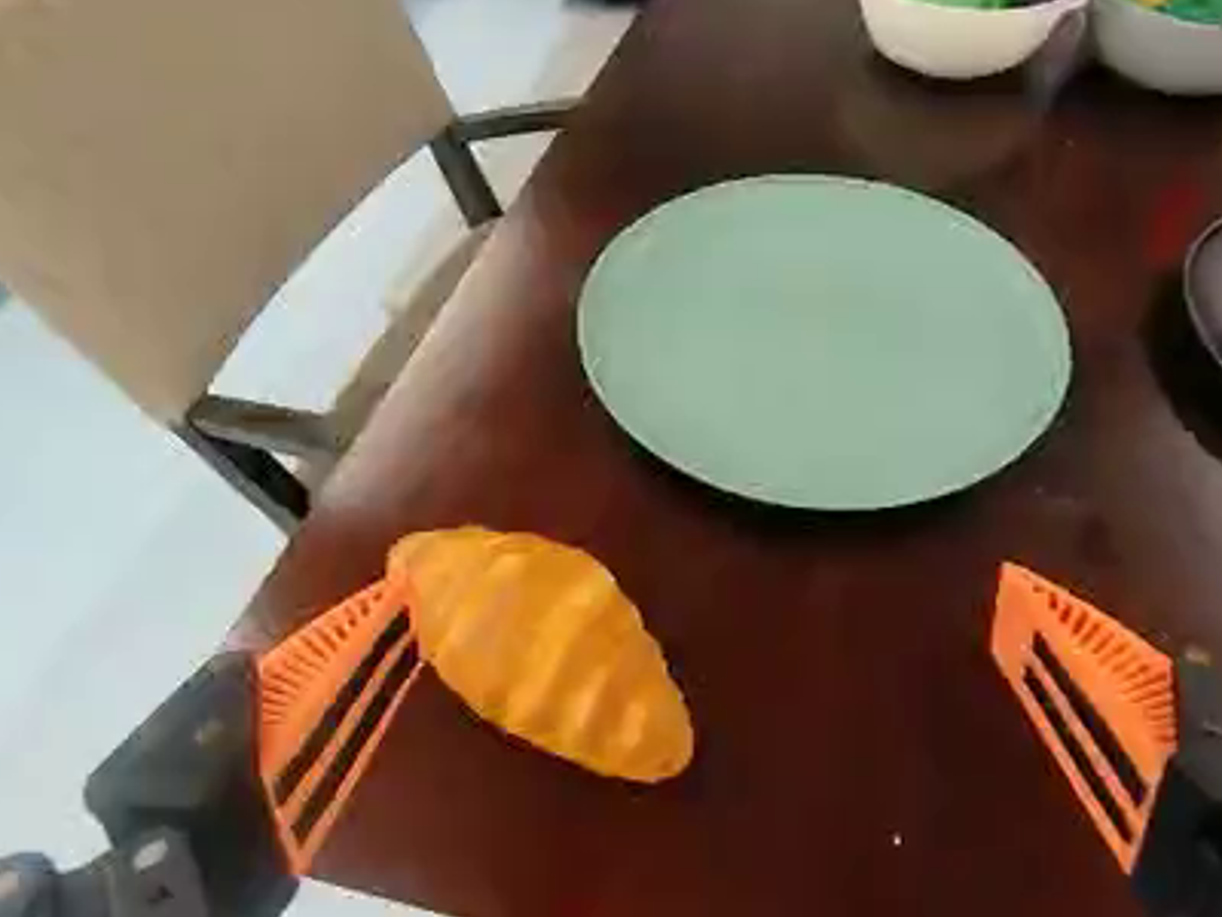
What would a ruler say the croissant at (526, 625) is, lengthwise? [cm] 12.8 cm.
how wide the croissant at (526, 625) is? [cm] 6.1 cm.
Of the green plate and the croissant at (526, 625), which is a longer way from the camera? The green plate.
The croissant at (526, 625) and the green plate at (817, 340): distance? [cm] 22.1 cm.
